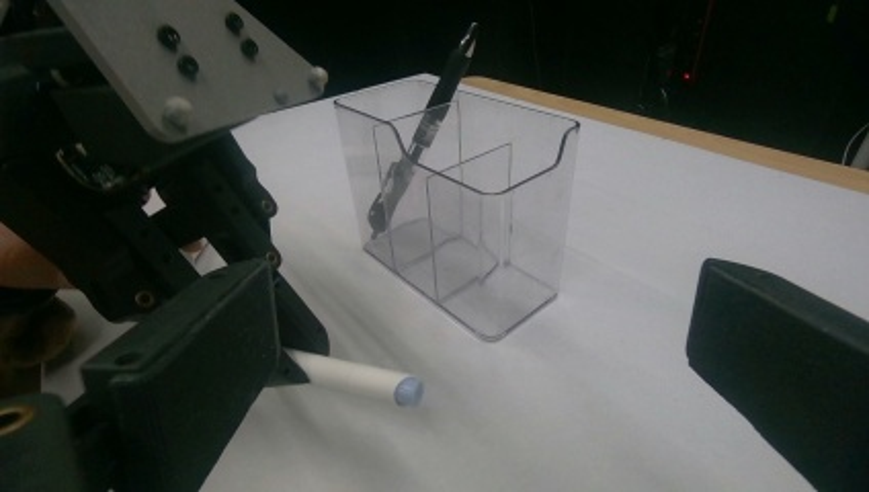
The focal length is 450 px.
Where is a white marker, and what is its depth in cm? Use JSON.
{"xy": [363, 380], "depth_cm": 17.5}
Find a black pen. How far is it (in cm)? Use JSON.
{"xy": [400, 175], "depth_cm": 22.6}
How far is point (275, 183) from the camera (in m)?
0.403
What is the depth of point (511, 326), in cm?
23.5
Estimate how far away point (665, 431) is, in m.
0.185
